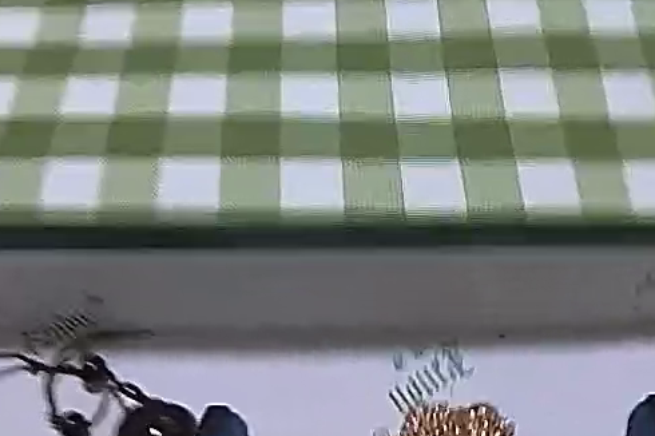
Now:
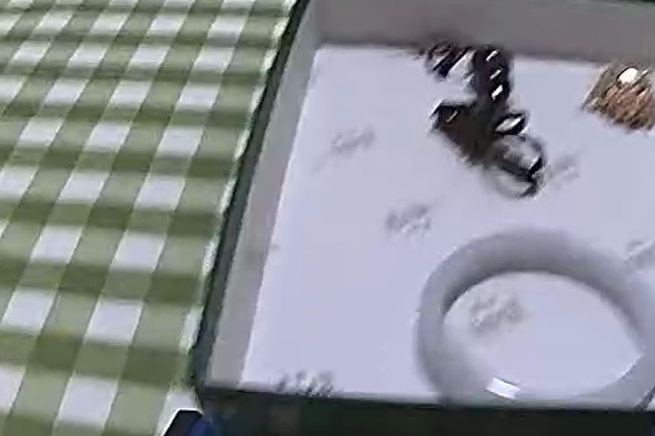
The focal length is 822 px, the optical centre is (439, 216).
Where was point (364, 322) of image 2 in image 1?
out of view
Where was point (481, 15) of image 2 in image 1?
[141, 293]
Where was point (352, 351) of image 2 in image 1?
out of view
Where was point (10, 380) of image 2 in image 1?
out of view
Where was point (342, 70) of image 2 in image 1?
out of view
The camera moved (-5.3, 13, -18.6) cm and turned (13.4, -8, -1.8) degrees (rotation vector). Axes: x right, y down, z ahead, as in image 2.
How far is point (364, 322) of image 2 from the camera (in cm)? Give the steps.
Same point in image 1: out of view, so can't triangulate
Estimated depth ≈ 22.6 cm
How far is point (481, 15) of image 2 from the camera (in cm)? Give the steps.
Same point in image 1: (141, 293)
Lens distortion: too large to triangulate
Estimated depth ≈ 33.0 cm
